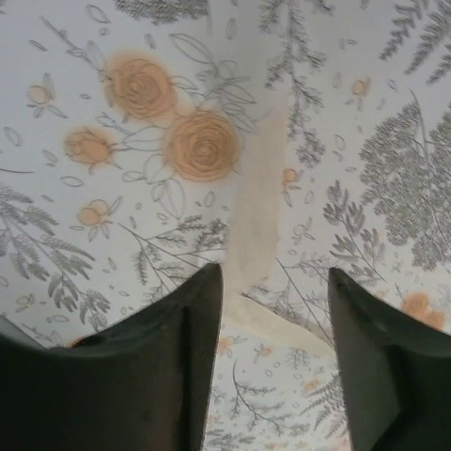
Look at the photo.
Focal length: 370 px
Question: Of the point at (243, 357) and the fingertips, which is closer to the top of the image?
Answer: the fingertips

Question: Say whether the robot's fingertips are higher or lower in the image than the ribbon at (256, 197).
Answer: lower

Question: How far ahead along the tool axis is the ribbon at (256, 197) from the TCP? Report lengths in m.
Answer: ~0.075 m

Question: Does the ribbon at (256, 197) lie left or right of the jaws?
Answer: left

